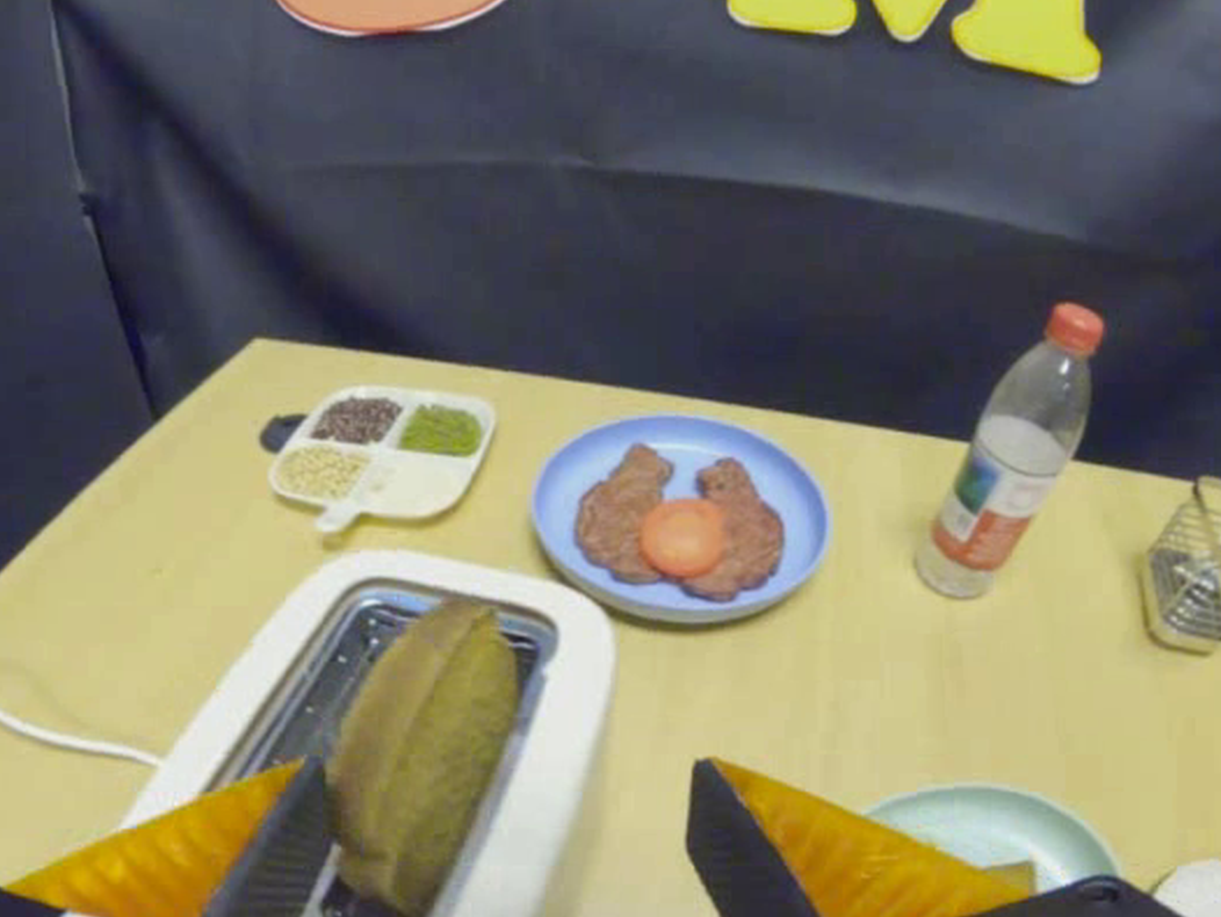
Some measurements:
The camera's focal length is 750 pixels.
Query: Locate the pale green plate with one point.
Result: (996, 816)
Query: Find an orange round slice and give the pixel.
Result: (685, 537)
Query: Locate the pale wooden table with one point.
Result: (1020, 695)
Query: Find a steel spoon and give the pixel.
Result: The camera can't see the steel spoon from here.
